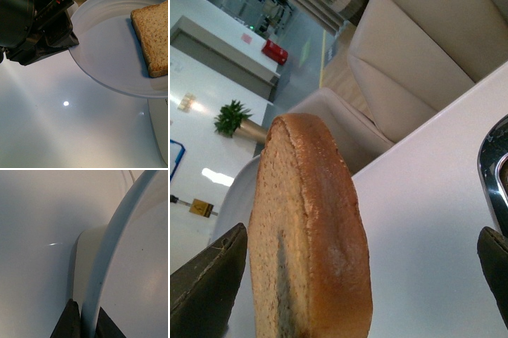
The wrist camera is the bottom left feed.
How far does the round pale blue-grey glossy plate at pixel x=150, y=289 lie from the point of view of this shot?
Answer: 0.135 m
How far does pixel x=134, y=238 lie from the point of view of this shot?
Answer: 0.121 m
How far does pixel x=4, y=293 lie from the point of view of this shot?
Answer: 0.372 m
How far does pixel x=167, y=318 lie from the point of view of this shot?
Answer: 0.148 m
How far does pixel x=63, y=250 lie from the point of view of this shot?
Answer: 0.456 m
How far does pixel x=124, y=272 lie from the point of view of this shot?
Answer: 0.120 m
